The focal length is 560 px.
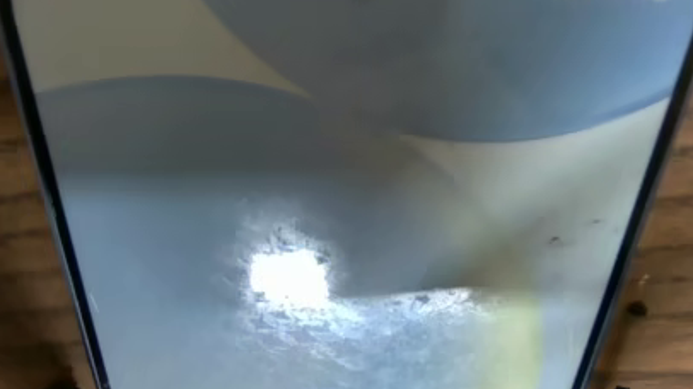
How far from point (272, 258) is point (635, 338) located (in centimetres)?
6.4

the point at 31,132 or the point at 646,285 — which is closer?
the point at 31,132

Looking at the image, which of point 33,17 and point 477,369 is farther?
point 477,369

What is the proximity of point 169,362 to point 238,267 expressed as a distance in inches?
0.78

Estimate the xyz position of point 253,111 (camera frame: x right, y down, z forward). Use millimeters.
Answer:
(-10, -9, 62)

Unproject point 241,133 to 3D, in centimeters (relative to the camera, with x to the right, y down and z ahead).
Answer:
(-1.2, -0.7, 6.3)

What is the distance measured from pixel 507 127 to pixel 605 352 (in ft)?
0.17

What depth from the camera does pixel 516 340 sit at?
0.08 metres

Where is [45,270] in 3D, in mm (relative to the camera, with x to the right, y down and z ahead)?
(-43, 11, 79)

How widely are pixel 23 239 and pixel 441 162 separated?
0.190ft

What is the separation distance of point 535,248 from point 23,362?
0.264 feet

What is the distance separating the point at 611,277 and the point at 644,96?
0.085 ft

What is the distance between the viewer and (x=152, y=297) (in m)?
0.07

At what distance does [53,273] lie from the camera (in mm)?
79

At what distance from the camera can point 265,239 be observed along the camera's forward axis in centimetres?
6.9

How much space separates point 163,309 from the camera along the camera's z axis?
7.4cm

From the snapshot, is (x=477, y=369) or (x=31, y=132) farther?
(x=477, y=369)

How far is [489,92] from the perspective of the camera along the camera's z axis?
0.204 feet

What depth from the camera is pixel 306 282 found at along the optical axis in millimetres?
73

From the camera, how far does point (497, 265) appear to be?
0.241ft

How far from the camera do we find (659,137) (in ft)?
0.22
